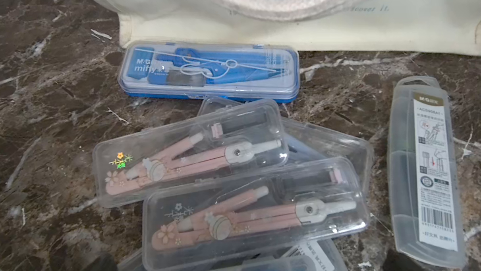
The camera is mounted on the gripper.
The overall length of the blue-based case located at (164, 69) works out to 15.6 cm.
The width of the blue-based case located at (164, 69) is 4.7 cm.
In this photo, of the barcode label located at (432, 216) and the blue-based case located at (164, 69), the more distant one is the blue-based case.
The distance of the blue-based case located at (164, 69) from the barcode label located at (432, 216) is about 22.8 cm.
